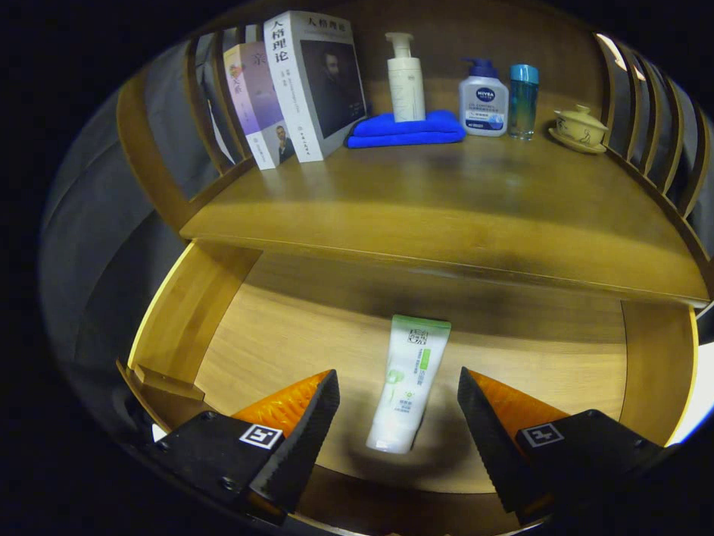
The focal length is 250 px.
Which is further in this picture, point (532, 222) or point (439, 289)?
point (439, 289)

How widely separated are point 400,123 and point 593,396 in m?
0.39

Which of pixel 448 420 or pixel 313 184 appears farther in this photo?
pixel 313 184

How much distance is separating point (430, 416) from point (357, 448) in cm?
7.2

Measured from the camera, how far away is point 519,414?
70 mm

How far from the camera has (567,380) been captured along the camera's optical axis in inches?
5.53

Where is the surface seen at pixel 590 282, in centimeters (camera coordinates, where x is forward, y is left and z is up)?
(9.2, -12.8, -0.8)

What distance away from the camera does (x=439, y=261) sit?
127mm

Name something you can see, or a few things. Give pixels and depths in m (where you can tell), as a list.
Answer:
- white pump bottle [404,78]
- saucer [577,145]: 0.182 m
- countertop [457,214]: 0.148 m
- blue folded cloth [404,130]: 0.234 m
- blue-green bottle [522,101]
- wooden drawer [185,321]

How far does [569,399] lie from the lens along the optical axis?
128 mm

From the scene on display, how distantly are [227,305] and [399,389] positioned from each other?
0.24m

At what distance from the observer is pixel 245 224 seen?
0.659ft

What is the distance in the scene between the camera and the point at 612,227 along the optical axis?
108mm

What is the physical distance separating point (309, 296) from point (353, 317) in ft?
0.20

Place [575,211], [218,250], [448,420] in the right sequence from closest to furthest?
[575,211]
[448,420]
[218,250]

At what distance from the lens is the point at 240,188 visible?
265 mm

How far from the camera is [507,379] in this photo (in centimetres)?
16.3

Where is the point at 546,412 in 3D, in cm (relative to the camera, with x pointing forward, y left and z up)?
(6.5, -7.7, -7.2)
